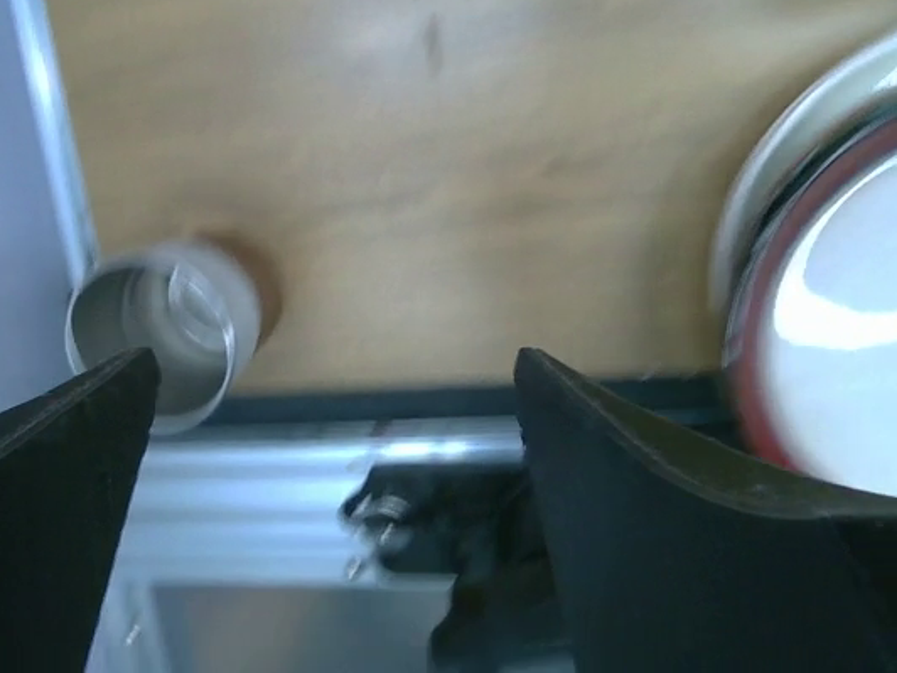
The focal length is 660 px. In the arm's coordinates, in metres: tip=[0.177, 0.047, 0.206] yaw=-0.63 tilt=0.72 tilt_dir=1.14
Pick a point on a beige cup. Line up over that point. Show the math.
Beige cup: pixel (182, 301)
Where the gripper would land: (415, 247)
Offset right in the picture ≈ -0.128 m
Offset up in the picture ≈ -0.031 m
Picture right, in the arm's axes = (cos(yaw), sin(yaw)) = (cos(-0.63), sin(-0.63)) = (0.808, -0.589)
Picture up, in the arm's axes = (-sin(yaw), cos(yaw)) = (0.589, 0.808)
Move = offset right * picture right + offset up * picture up = -0.128 * (0.808, -0.589) + (-0.031) * (0.589, 0.808) = (-0.122, 0.050) m
Goal = tip + move = (0.177, 0.047) + (-0.122, 0.050) = (0.055, 0.097) m
Distance to move = sqrt((-0.122)^2 + 0.050^2) = 0.132 m
Already lined up (within 0.02 m)? 0.132 >= 0.02, so no
